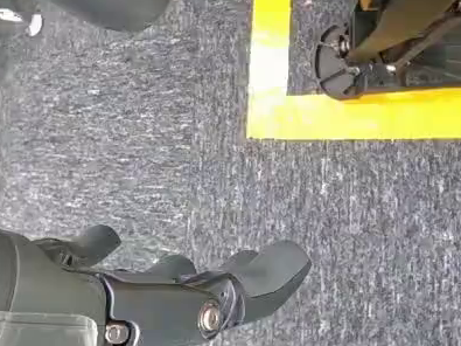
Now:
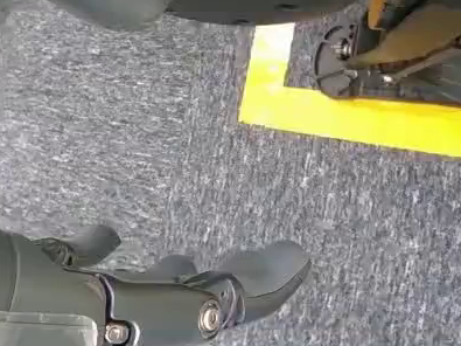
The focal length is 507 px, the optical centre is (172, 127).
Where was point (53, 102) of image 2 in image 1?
[59, 148]
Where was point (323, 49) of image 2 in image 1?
[321, 51]
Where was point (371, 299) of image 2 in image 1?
[414, 301]
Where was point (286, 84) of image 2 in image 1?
[289, 93]
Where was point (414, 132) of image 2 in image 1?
[428, 120]
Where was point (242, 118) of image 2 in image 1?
[250, 134]
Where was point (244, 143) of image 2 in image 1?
[256, 159]
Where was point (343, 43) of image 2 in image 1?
[340, 40]
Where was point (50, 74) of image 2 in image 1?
[54, 121]
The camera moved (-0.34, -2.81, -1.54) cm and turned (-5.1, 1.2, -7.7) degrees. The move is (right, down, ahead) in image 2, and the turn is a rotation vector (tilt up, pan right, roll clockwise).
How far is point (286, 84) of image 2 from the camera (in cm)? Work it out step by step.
In image 1: (289, 93)
Lens distortion: small
Corrected for the turn = (289, 93) rotated by (5.1, -1.2, 7.7) degrees = (285, 63)
Disparity in y = 63 - 84 = -21 px
Pixels from centre = 63 - 127 = -64 px
Depth = (focal length × move down - pixels from centre × move ahead) / disparity = (507 × (-2.81) - (-64) × (-1.54)) / (-21) = (-1424.67 - 98.56) / (-21) = -1523.23 / (-21) = 72.5 cm
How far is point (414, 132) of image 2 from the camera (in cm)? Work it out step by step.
In image 1: (428, 120)
Lens distortion: small
Corrected for the turn = (428, 120) rotated by (5.1, -1.2, 7.7) degrees = (417, 109)
Disparity in y = 109 - 132 = -23 px
Pixels from centre = 109 - 127 = -18 px
Depth = (focal length × move down - pixels from centre × move ahead) / disparity = (507 × (-2.81) - (-18) × (-1.54)) / (-23) = (-1424.67 - 27.72) / (-23) = -1452.39 / (-23) = 63.1 cm
